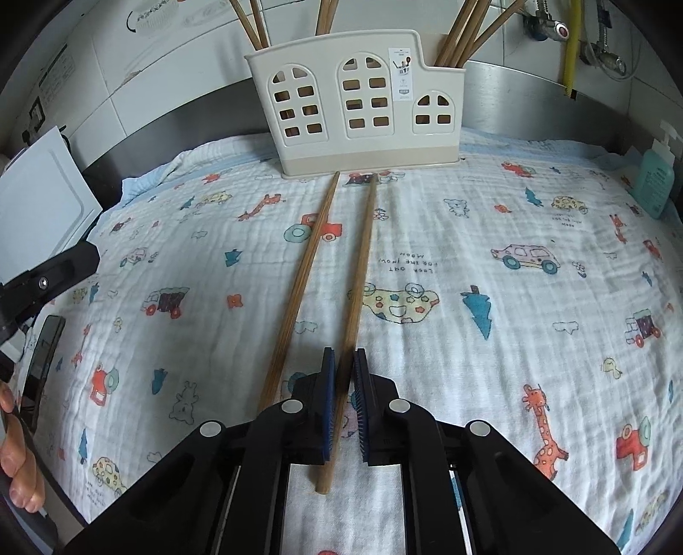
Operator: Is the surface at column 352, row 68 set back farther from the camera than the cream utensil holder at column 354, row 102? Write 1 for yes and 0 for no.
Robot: 0
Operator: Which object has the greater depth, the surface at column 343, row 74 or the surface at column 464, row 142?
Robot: The surface at column 464, row 142 is the farther one.
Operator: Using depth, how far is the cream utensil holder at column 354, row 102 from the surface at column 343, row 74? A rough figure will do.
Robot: Roughly 3 cm.
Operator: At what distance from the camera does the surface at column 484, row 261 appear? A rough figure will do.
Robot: Depth: 15 cm.
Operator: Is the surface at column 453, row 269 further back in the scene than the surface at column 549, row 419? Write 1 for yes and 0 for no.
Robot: 1
